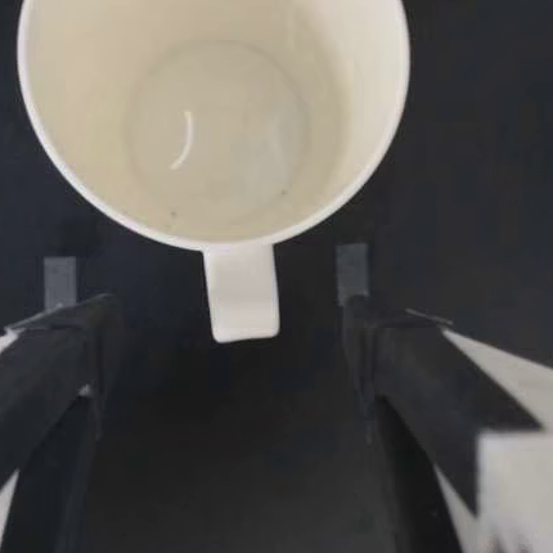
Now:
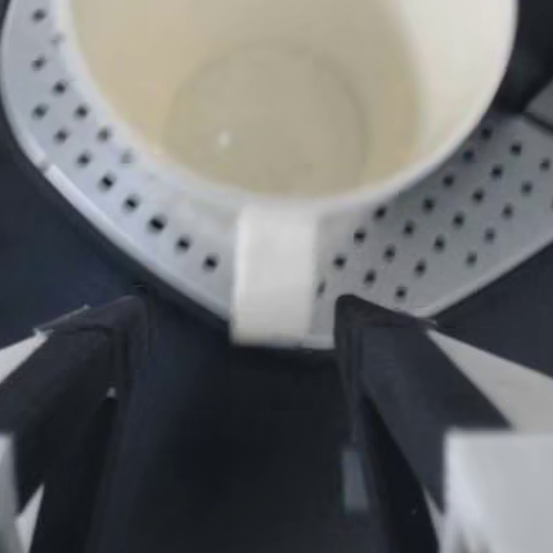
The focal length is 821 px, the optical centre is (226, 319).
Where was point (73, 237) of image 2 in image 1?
out of view
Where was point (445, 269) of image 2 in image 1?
out of view
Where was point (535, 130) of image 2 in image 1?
out of view
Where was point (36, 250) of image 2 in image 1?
out of view
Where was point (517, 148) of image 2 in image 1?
out of view
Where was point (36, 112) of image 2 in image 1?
out of view
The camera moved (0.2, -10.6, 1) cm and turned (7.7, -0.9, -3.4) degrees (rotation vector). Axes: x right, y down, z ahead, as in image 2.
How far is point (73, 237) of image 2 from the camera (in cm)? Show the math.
In image 1: out of view, so can't triangulate
Estimated depth ≈ 25.7 cm
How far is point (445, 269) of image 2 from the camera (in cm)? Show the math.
In image 1: out of view, so can't triangulate
Estimated depth ≈ 22.2 cm
